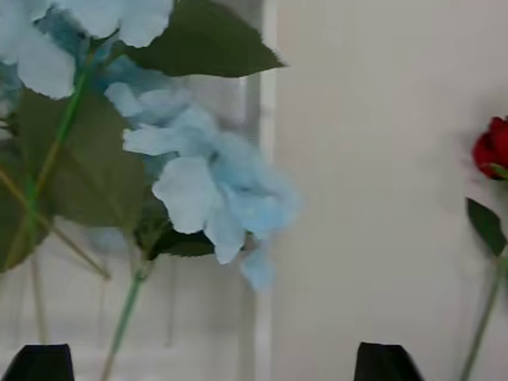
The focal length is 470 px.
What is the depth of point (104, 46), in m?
0.304
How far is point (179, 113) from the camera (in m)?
0.317
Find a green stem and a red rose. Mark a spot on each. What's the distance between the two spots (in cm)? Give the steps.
Green stem: at (472, 357), depth ≈ 41.2 cm
Red rose: at (490, 146), depth ≈ 44.5 cm
Difference in the image plane ≈ 18.9 cm
Depth difference = 44.5 - 41.2 = 3.3 cm
Straight-line distance = √(difference in the image plane² + depth difference²) = √(18.9² + 3.3²) = 19.2 cm
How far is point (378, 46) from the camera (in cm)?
45.5
